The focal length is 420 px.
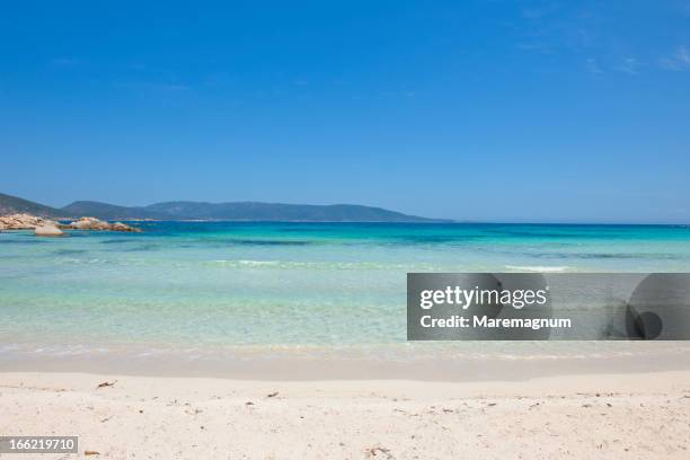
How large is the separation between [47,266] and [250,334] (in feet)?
48.5

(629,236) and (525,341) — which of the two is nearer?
(525,341)

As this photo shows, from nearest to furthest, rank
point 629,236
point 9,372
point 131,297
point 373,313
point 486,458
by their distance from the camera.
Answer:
1. point 486,458
2. point 9,372
3. point 373,313
4. point 131,297
5. point 629,236

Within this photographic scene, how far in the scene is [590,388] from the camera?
533 centimetres

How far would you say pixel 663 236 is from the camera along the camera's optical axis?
56.8 meters

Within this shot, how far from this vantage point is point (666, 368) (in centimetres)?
619

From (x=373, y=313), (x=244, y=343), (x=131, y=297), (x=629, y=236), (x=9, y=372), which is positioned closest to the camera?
(x=9, y=372)

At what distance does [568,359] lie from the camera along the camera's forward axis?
6586mm

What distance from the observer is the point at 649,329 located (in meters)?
9.07

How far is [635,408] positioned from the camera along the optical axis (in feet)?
14.3

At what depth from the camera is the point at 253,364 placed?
6.34 meters

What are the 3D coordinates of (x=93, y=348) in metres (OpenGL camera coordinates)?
(-4.22, -1.99, -6.96)

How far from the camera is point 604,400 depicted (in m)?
4.65

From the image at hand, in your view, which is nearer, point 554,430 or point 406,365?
point 554,430

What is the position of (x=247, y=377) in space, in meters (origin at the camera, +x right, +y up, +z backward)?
(-1.36, -2.06, -5.81)

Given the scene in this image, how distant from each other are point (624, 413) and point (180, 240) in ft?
134

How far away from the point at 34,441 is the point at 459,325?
7191 mm

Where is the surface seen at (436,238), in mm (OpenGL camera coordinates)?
(11134, -1025, -50344)

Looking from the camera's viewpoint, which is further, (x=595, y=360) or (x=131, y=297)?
(x=131, y=297)

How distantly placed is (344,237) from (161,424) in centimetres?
4681

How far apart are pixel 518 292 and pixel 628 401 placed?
333 inches

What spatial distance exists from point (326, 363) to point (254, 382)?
1.22 metres

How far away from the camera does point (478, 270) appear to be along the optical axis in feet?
57.0
